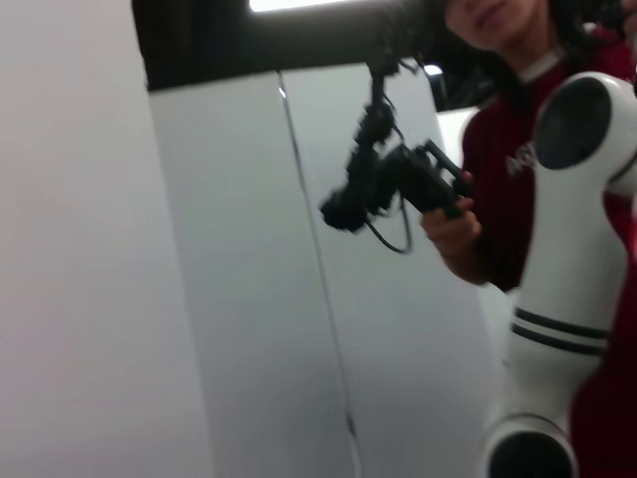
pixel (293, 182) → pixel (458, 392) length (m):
0.7
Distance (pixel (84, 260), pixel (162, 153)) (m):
0.7
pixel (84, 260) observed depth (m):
0.8
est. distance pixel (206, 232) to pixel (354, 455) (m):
0.6
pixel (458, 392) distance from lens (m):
1.5
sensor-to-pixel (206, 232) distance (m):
1.4
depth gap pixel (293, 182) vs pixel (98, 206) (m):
0.7
